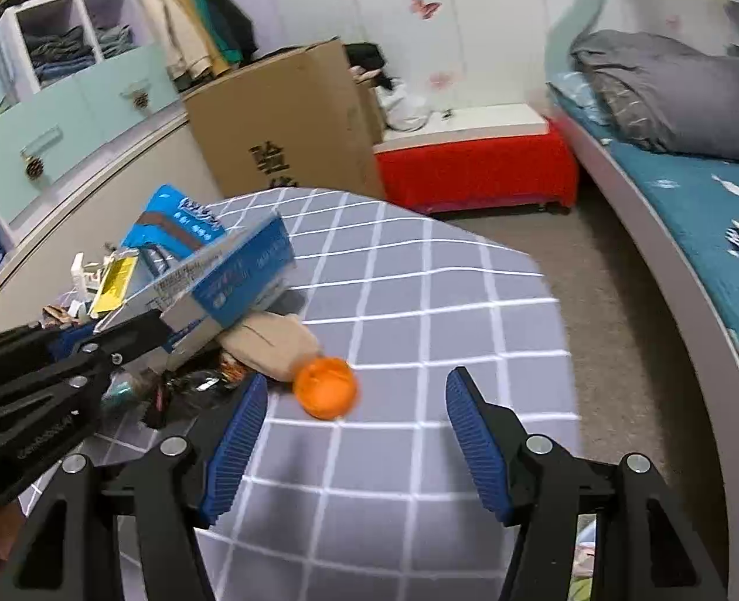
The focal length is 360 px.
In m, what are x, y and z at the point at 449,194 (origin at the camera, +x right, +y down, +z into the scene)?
(0.318, -0.415, 1.369)

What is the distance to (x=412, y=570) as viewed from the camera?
0.110m

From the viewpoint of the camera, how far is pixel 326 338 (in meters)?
0.207

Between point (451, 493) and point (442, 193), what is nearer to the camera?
point (451, 493)

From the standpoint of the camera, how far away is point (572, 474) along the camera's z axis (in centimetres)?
6.5

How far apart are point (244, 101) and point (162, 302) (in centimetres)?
90.6

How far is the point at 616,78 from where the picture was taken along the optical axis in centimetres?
78.1

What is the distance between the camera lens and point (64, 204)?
0.587m

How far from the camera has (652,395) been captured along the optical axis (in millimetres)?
731

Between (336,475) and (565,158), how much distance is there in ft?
4.633

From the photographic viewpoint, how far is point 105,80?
66.7 cm

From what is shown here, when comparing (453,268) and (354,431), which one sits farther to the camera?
(453,268)

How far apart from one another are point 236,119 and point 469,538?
107.2 centimetres

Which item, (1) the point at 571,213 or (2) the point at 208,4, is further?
(1) the point at 571,213

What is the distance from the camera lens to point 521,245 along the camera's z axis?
4.176 feet

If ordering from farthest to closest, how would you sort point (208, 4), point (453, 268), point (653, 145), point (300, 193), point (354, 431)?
point (208, 4) > point (653, 145) > point (300, 193) > point (453, 268) > point (354, 431)

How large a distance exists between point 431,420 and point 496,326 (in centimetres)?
6.2

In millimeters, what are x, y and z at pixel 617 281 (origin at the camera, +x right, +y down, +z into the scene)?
(852, -53, 1029)

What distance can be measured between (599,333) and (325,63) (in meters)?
1.110

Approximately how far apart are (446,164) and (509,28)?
0.707 metres

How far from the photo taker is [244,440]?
0.288 ft

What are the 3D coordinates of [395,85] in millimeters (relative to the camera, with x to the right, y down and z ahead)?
(112, -857, 1266)

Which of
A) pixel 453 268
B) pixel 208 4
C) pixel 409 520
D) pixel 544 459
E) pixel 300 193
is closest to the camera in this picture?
pixel 544 459
